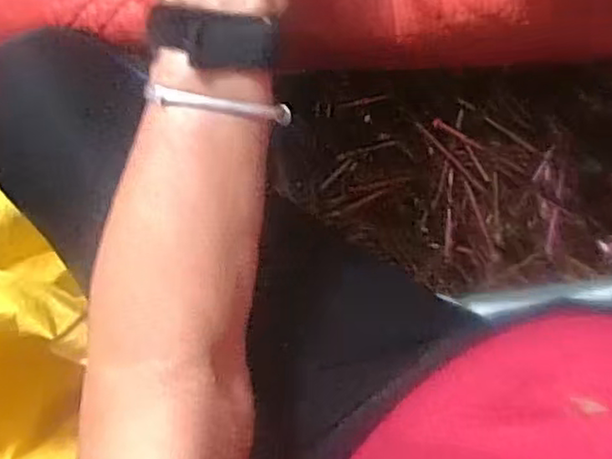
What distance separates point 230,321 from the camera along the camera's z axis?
33.8 cm

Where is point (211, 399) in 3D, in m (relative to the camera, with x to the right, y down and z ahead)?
(-0.043, 0.074, 0.324)

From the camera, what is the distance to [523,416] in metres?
0.353

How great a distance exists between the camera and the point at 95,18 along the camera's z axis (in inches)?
16.19

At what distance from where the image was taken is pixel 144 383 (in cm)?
30.7

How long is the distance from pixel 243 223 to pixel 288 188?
0.466 meters

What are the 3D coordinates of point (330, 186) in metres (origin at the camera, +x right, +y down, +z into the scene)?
(0.029, -0.056, 0.787)

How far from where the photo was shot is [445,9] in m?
0.395

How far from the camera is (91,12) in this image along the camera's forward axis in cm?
41.1

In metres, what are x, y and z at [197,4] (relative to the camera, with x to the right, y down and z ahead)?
(-0.051, -0.107, 0.304)

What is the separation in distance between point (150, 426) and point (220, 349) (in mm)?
48

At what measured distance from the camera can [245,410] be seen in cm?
35.6

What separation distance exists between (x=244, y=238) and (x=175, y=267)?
1.60 inches

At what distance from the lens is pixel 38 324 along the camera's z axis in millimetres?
473

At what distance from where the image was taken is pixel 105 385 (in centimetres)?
32.1
